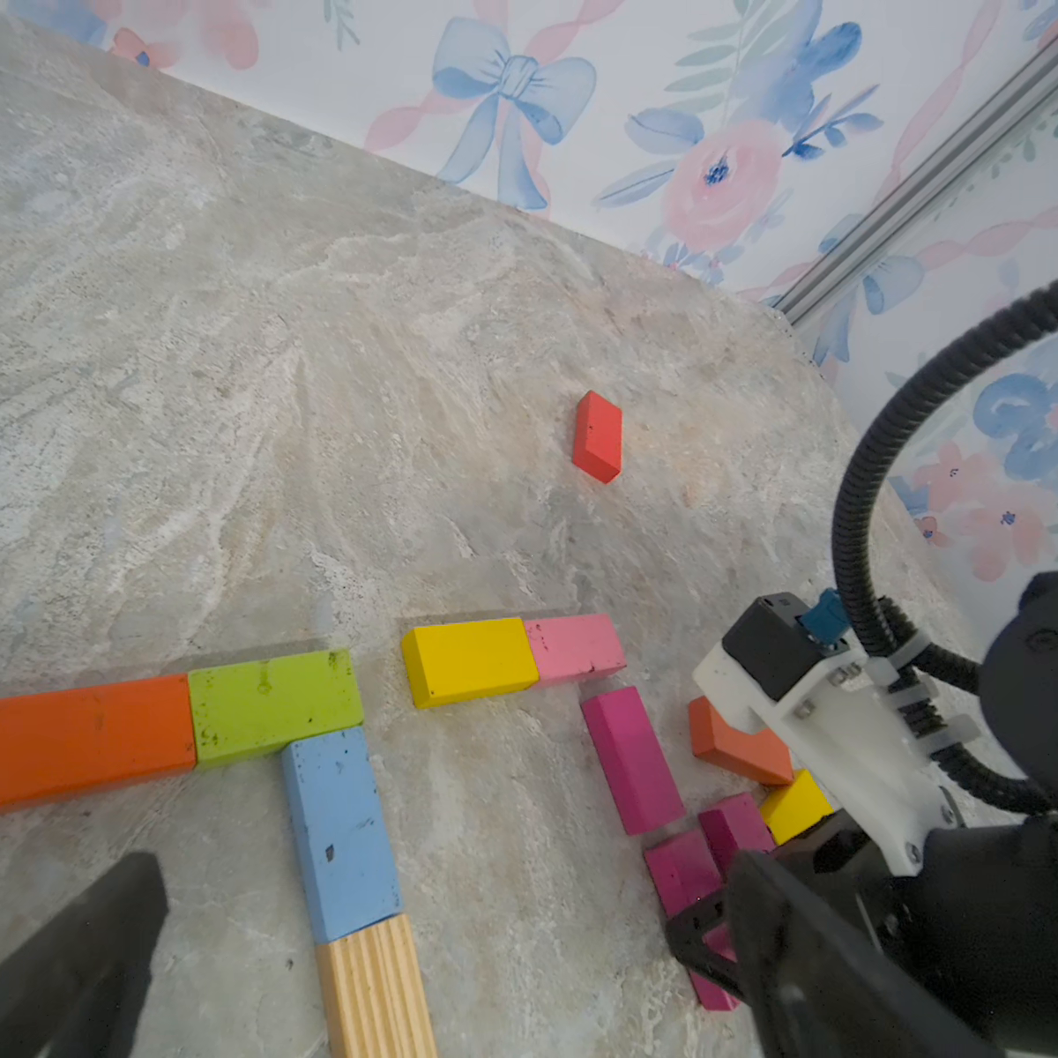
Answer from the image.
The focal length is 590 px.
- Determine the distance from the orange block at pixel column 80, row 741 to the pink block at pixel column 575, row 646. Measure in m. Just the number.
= 0.205
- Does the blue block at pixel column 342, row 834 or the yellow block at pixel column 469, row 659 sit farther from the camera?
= yellow block
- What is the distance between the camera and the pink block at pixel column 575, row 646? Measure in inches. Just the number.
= 11.4
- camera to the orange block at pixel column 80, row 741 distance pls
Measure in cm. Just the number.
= 17.7
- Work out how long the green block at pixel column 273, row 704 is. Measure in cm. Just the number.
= 5.7
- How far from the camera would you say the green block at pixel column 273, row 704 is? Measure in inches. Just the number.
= 8.2
